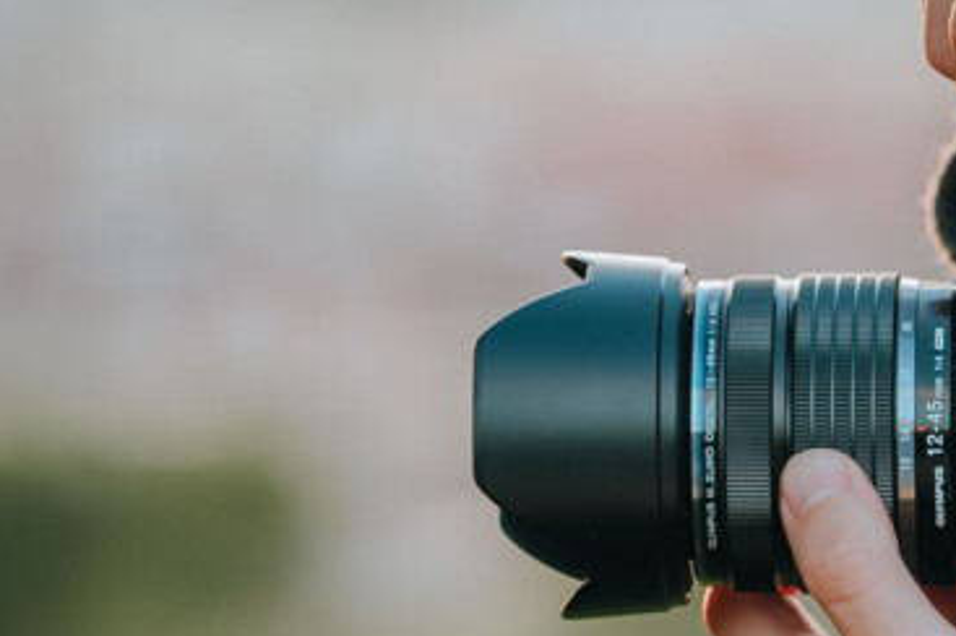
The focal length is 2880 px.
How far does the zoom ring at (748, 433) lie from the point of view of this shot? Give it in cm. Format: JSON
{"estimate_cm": 53.0}

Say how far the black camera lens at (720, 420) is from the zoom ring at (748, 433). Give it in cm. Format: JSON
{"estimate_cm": 0.6}

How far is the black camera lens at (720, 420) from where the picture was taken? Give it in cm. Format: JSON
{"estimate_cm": 53.1}

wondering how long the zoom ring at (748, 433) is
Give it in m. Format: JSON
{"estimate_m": 0.058}

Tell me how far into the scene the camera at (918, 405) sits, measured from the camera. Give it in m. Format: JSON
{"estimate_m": 0.530}

